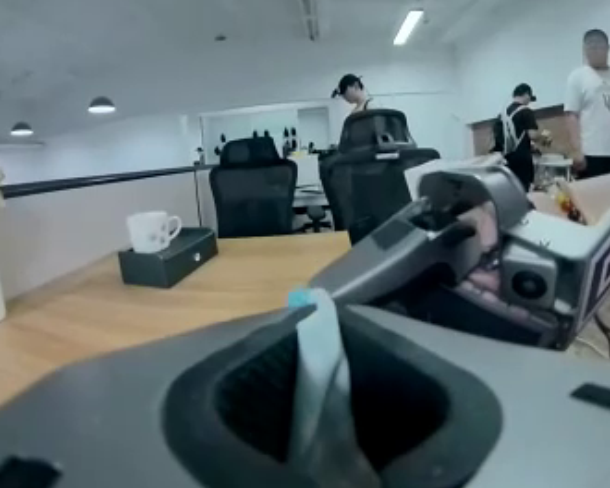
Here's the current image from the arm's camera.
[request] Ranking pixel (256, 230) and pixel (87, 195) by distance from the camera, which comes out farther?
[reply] Pixel (256, 230).
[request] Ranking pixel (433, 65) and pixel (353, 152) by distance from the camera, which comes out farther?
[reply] Pixel (433, 65).
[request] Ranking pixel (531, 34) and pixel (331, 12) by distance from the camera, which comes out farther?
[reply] Pixel (331, 12).
